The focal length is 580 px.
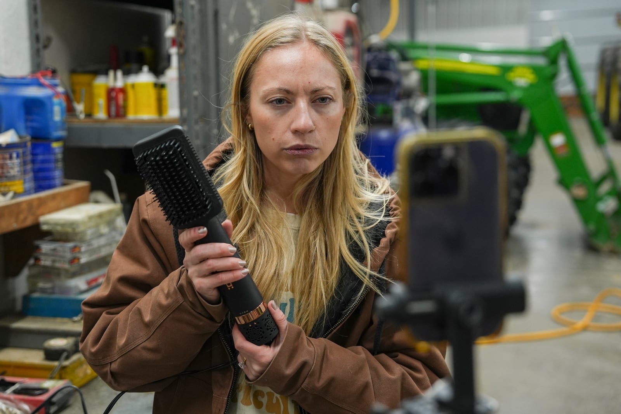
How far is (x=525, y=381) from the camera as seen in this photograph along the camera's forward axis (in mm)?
2662

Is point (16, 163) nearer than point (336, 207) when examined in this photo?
No

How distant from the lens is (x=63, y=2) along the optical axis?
7.33 ft

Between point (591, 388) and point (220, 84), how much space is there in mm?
2083

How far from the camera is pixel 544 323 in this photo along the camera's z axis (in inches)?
130

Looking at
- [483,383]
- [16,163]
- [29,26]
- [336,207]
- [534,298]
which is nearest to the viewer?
[336,207]

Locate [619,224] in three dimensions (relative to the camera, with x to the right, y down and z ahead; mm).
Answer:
(2298, 127, 4305)

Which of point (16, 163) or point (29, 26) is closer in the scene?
point (16, 163)

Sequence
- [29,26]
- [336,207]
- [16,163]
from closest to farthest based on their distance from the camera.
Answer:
[336,207]
[16,163]
[29,26]

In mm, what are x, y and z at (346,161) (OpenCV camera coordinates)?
(80, -100, 1285)

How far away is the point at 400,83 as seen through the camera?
4336mm

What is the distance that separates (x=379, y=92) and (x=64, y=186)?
2.45 meters

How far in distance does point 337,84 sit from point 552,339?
249 cm

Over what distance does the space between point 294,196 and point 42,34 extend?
1270 mm

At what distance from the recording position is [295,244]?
1.26 meters

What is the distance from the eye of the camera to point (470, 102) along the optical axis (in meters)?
4.58

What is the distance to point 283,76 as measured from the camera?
3.71 ft

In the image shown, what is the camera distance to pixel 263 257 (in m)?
1.20

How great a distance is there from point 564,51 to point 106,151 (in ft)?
11.1

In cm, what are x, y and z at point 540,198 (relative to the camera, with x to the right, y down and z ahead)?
(258, -10, 650)

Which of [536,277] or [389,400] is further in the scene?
[536,277]

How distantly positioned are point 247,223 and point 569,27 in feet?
39.8

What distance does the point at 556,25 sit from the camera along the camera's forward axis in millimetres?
11328
